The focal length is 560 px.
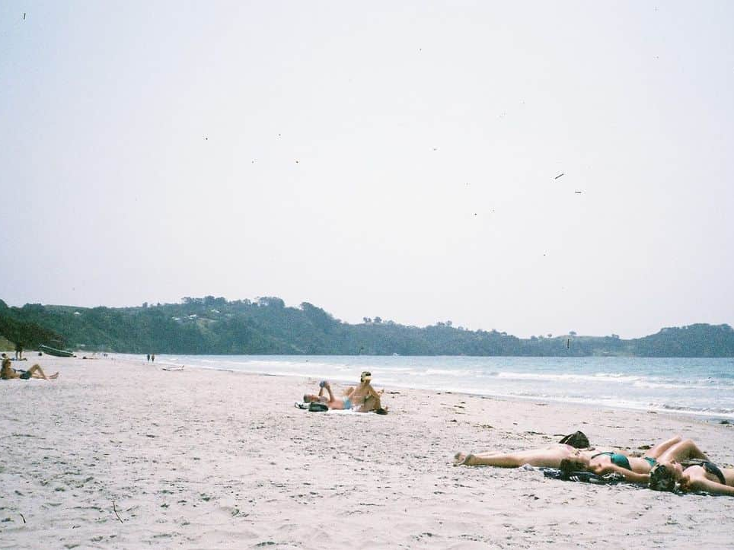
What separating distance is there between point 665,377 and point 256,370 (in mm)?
34900

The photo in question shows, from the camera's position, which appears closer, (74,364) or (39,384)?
(39,384)

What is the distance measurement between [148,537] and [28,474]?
8.19 ft

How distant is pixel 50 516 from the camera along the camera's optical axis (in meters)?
4.41

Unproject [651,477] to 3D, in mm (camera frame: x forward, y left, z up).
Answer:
(5844, -2996, -2135)

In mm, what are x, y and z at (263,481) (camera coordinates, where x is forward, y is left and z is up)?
(5733, 1050, -2094)

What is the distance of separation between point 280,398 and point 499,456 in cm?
1012

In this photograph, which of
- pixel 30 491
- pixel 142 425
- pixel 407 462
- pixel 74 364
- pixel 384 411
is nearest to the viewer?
pixel 30 491

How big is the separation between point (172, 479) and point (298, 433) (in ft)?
12.3

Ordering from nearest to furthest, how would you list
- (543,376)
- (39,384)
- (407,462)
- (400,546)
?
(400,546), (407,462), (39,384), (543,376)

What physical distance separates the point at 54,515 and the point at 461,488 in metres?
3.63

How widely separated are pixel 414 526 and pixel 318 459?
2.90 meters

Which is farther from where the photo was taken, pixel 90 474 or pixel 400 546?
pixel 90 474

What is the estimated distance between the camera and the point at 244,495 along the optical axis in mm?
5137

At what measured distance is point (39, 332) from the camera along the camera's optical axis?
2280 inches

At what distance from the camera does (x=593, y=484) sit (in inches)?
241

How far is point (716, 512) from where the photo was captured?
5.03 meters

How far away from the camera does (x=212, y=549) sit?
378 cm

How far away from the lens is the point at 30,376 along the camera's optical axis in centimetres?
1970

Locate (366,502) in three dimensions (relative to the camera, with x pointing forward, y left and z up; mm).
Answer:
(5040, 1, -2041)

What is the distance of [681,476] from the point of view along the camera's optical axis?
579cm

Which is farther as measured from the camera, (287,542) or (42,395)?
(42,395)

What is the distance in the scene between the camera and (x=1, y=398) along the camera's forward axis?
12854 mm
